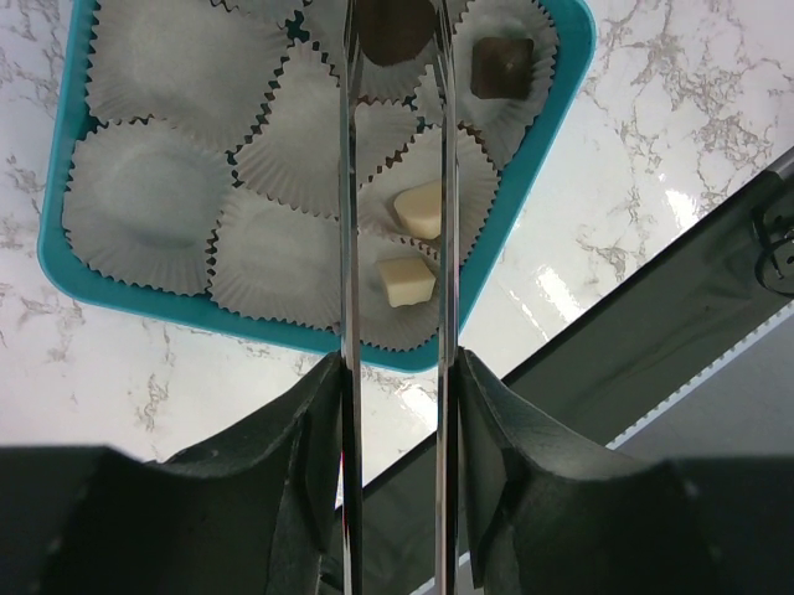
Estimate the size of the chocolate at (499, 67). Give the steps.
True span: about 2.9 cm
Edges: (471, 67), (531, 69)
Span in the image = sqrt((531 - 471)^2 + (69 - 67)^2) = 60 px
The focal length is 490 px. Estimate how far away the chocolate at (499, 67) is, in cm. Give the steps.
Distance from the camera = focal length * true span / span in the image = 490 * 2.9 / 60 = 23.7 cm
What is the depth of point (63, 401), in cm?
26.8
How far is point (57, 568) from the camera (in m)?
0.031
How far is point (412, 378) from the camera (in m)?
0.323
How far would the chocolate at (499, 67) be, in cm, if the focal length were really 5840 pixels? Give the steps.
Distance from the camera = focal length * true span / span in the image = 5840 * 2.9 / 60 = 282.3 cm
